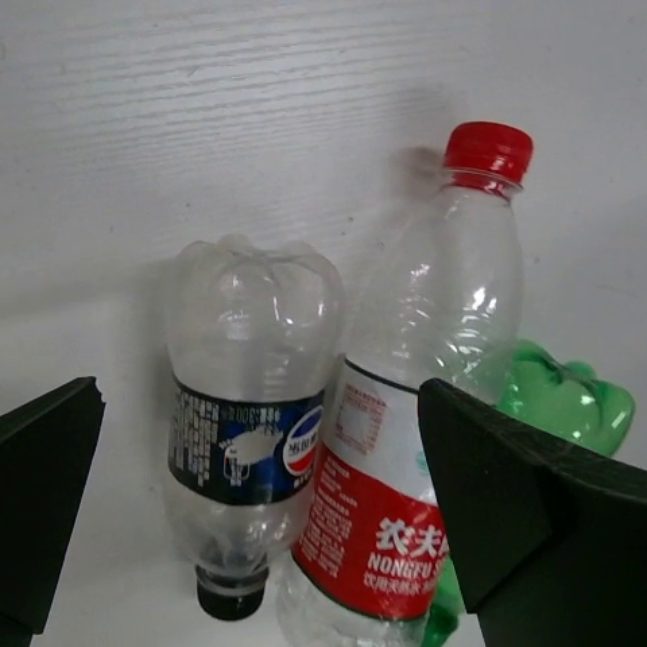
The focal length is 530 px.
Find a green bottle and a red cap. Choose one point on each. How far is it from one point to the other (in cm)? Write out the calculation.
Green bottle: pixel (561, 398), depth ≈ 20.9 cm
Red cap: pixel (498, 148), depth ≈ 19.3 cm
Offset across the image ≈ 9.9 cm
Depth offset = 20.9 - 19.3 = 1.6 cm
Straight-line distance = √(offset across the image² + depth offset²) = √(9.9² + 1.6²) = 10.0 cm
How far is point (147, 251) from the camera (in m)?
0.206
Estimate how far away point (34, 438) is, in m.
0.111
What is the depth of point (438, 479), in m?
0.131
